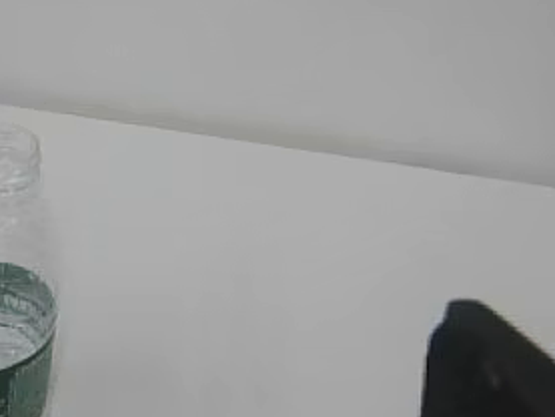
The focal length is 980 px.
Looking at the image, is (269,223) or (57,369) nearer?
(57,369)

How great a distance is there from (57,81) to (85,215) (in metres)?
0.137

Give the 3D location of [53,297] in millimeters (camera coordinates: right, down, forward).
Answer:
(-96, 38, 416)

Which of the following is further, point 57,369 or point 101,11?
point 101,11

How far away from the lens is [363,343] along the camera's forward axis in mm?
579

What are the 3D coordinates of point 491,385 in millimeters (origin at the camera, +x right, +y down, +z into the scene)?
(21, 17, 101)

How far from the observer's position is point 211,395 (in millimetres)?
527

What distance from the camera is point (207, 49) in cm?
68.2

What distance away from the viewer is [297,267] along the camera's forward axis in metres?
0.617

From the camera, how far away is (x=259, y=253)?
0.619m

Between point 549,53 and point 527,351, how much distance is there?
2.024 feet

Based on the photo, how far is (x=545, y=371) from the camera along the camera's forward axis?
0.335 feet

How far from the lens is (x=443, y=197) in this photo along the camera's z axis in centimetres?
70.4

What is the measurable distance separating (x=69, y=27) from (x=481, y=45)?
0.284 meters

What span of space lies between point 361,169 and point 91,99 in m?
0.203

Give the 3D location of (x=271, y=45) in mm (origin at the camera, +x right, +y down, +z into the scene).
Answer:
(-4, -114, 681)

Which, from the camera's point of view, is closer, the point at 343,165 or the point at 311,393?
the point at 311,393

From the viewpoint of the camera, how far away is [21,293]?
0.403 metres

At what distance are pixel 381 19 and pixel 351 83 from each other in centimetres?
5.6

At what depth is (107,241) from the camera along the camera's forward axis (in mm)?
596

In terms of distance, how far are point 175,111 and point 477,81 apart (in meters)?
0.216
